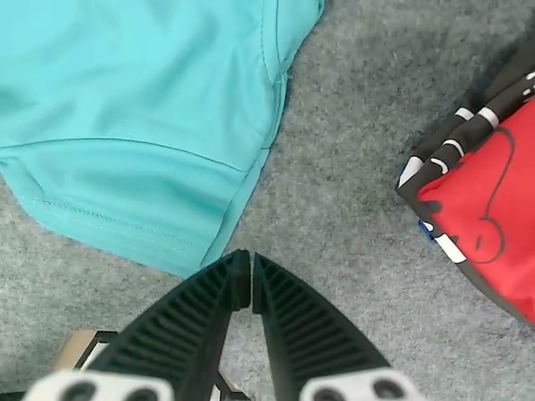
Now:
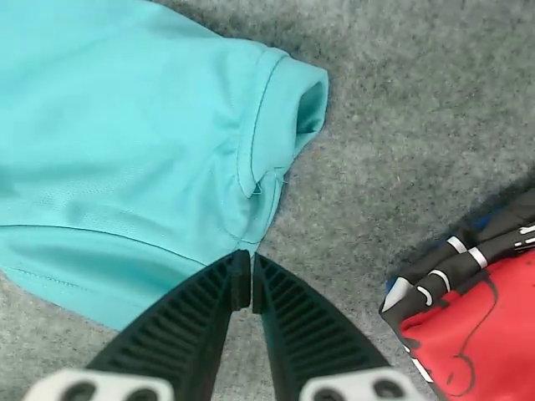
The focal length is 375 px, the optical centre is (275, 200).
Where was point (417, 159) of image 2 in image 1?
[411, 32]
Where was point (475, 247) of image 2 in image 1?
[484, 107]
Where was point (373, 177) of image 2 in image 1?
[369, 58]
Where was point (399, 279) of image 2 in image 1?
[411, 159]
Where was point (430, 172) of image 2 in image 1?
[426, 44]
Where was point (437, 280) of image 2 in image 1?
[450, 149]
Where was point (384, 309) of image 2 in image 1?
[399, 185]
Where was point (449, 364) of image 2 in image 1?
[475, 227]
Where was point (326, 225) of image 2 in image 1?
[329, 119]
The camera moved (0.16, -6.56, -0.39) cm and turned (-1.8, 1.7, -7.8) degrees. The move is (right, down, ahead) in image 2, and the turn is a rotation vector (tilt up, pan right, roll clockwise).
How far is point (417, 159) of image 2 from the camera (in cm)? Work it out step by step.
In image 1: (411, 32)
Lens distortion: small
With the camera's turn undone = (411, 32) rotated by (1.8, -1.7, 7.8) degrees = (423, 39)
Shift in y = 39 − 159 = -120 px
Pixels from centre = 39 − 200 = -161 px
Depth = (focal length × move down − pixels from centre × move ahead) / shift = (375 × (-6.56) − (-161) × (-0.39)) / (-120) = (-2460 − 62.79) / (-120) = -2522.79 / (-120) = 21.0 cm
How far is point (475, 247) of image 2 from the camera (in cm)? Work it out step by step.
In image 1: (484, 107)
Lens distortion: small
With the camera's turn undone = (484, 107) rotated by (1.8, -1.7, 7.8) degrees = (482, 124)
Shift in y = 124 − 247 = -123 px
Pixels from centre = 124 − 200 = -76 px
Depth = (focal length × move down − pixels from centre × move ahead) / shift = (375 × (-6.56) − (-76) × (-0.39)) / (-123) = (-2460 − 29.64) / (-123) = -2489.64 / (-123) = 20.2 cm
